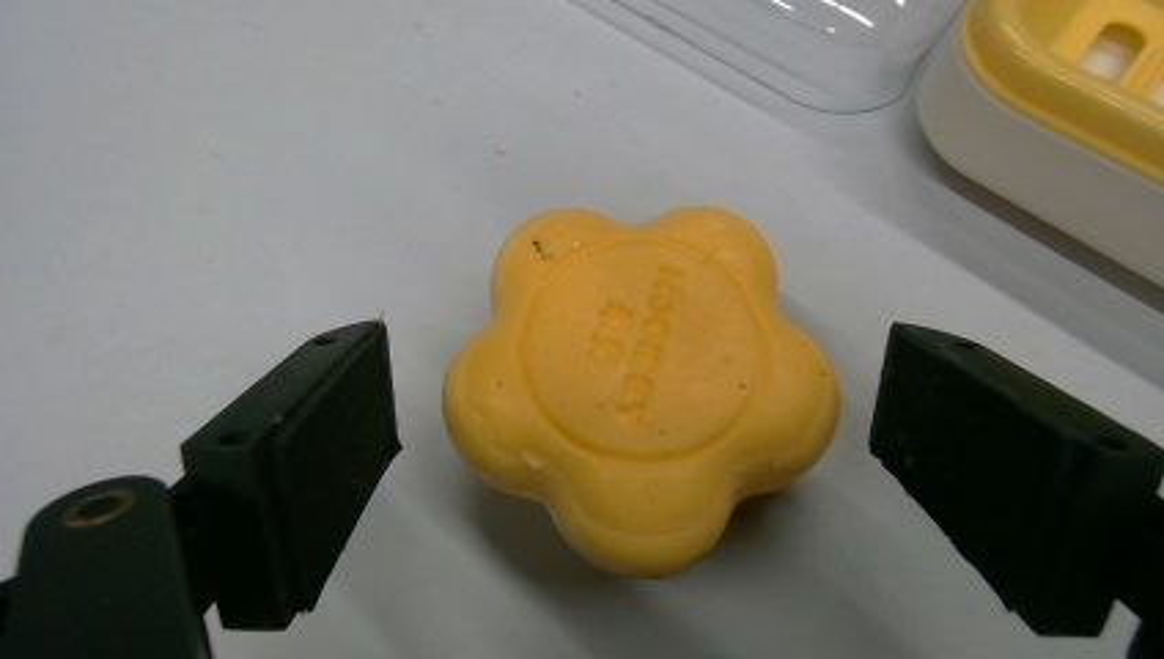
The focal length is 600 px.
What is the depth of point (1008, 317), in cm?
13.1
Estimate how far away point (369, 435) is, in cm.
8.6
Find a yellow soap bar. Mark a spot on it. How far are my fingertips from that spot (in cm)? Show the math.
Where the fingertips would meet: pixel (627, 375), depth ≈ 11.2 cm
Yellow soap bar: pixel (641, 391), depth ≈ 9.1 cm
Ahead = object depth − fingertip depth = 9.1 − 11.2 = -2.1 cm
Right of the fingertips ≈ 0.0 cm
Down from the fingertips ≈ 0.1 cm
Distance = √(ahead² + right² + down²) = √((-2.1)² + 0.0² + 0.1²) = 2.1 cm
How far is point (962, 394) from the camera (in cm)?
7.8
